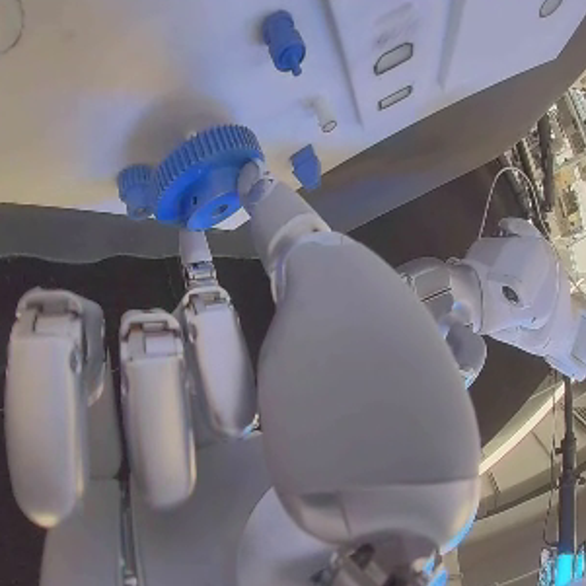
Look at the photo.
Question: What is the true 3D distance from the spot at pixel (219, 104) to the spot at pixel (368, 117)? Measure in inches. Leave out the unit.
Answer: 4.2

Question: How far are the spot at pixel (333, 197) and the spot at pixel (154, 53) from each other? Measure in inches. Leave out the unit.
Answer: 11.6

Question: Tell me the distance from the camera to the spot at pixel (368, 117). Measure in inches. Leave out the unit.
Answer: 6.5

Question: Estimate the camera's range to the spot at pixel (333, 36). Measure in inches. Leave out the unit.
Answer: 3.8

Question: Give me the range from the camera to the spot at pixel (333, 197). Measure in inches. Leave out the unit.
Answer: 13.5

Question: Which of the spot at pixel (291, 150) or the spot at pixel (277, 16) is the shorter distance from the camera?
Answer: spot at pixel (277, 16)

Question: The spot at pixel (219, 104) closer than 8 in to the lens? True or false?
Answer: True.

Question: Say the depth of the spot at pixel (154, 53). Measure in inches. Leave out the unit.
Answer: 2.8

